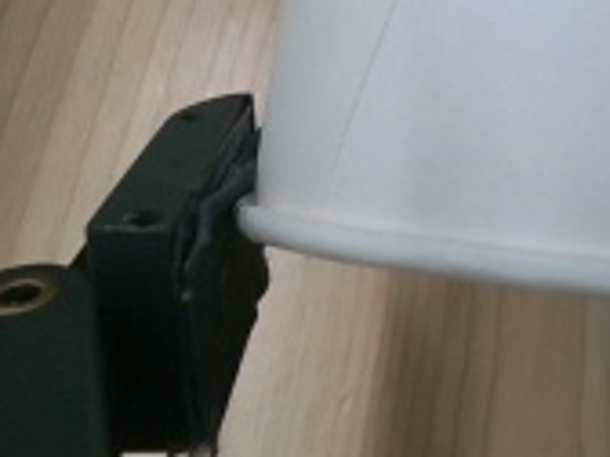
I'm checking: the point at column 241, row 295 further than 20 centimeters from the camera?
No.
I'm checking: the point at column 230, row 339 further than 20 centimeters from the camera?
No.
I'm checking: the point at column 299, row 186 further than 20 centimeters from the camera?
No.
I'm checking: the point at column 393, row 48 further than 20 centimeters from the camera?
No.
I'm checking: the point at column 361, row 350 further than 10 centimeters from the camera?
Yes.
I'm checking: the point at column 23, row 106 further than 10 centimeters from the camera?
Yes.
